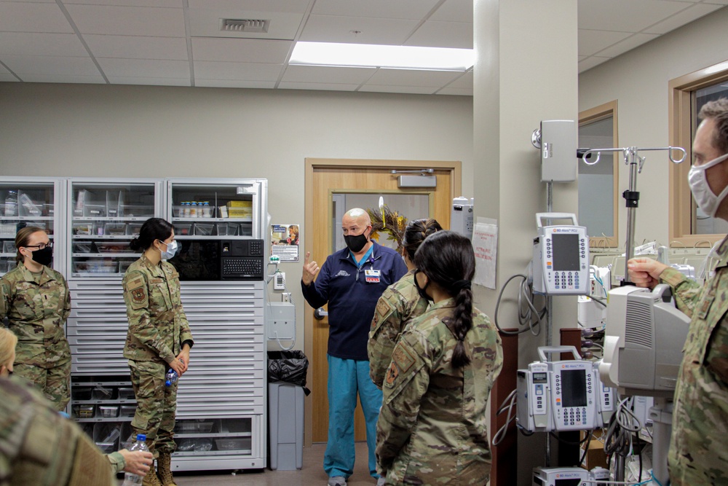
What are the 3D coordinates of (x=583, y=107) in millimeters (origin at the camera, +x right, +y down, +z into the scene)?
(1732, -1069, 4691)

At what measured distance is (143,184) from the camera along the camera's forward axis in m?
4.43

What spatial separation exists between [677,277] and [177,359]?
2.79 meters

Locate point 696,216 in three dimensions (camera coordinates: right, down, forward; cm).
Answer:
(215, -17, 384)

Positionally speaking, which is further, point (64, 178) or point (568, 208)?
point (64, 178)

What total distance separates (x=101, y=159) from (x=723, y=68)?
4.48 metres

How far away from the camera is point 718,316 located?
4.46 feet

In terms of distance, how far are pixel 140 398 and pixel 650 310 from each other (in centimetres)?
282

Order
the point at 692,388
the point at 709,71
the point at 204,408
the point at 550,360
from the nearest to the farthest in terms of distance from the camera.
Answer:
the point at 692,388, the point at 550,360, the point at 709,71, the point at 204,408

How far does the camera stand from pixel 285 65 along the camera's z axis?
4.39 meters

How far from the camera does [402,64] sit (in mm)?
4418

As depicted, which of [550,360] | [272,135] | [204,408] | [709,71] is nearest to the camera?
[550,360]

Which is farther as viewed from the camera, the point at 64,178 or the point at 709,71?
the point at 64,178

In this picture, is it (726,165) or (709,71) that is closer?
(726,165)

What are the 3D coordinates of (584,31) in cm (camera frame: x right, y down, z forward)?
(139, -133, 376)

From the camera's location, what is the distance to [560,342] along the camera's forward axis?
114 inches

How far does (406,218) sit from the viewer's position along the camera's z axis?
515 cm

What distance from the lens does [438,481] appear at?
174 cm

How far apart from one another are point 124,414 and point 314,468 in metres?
1.44

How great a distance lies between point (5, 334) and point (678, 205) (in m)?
3.75

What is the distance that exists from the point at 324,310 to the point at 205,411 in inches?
50.4

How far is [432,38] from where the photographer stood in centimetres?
392

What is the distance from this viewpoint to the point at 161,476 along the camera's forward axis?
149 inches
